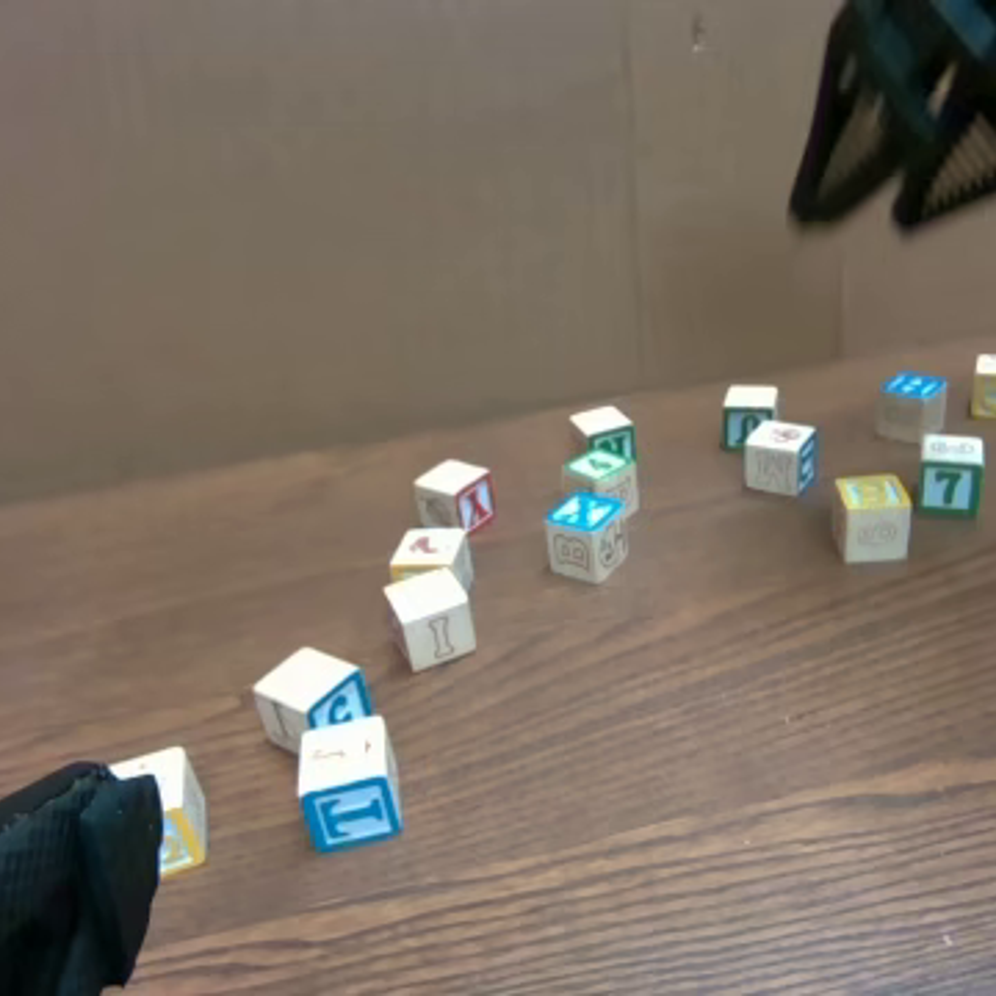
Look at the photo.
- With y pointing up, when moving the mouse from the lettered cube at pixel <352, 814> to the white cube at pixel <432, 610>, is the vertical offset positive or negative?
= positive
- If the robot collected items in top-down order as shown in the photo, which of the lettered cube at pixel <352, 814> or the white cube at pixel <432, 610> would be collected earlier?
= the white cube
